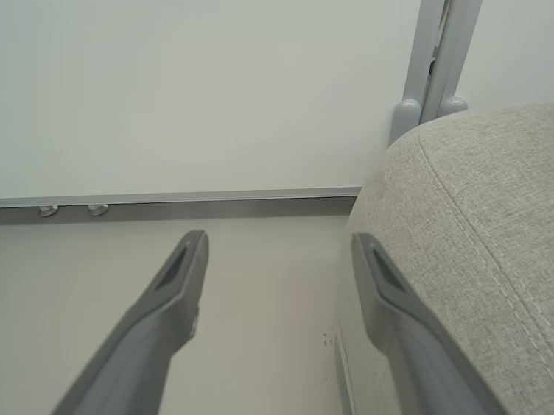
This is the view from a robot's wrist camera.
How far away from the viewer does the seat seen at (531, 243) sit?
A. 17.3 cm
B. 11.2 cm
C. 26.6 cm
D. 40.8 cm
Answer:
A.
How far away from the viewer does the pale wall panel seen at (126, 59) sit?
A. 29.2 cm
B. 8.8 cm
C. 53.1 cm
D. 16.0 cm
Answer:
C.
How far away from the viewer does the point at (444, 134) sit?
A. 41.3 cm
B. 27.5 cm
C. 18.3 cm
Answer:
B.
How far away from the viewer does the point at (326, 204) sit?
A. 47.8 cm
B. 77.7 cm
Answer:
B.
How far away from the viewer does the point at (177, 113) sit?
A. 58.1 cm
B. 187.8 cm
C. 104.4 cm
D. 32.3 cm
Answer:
A.
